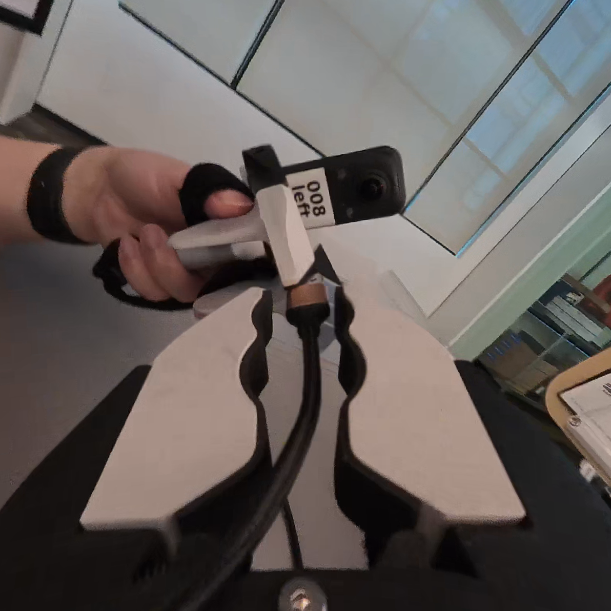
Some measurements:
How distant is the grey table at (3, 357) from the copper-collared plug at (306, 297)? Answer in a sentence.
Taking depth into account, the copper-collared plug at (306, 297) and the grey table at (3, 357) are 23cm apart.
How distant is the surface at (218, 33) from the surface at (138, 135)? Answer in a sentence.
Taking depth into account, the surface at (138, 135) and the surface at (218, 33) are 77cm apart.
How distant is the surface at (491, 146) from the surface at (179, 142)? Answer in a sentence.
Taking depth into account, the surface at (179, 142) and the surface at (491, 146) are 231cm apart.
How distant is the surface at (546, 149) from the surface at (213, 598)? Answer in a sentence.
Taking depth into account, the surface at (213, 598) and the surface at (546, 149) are 399cm apart.
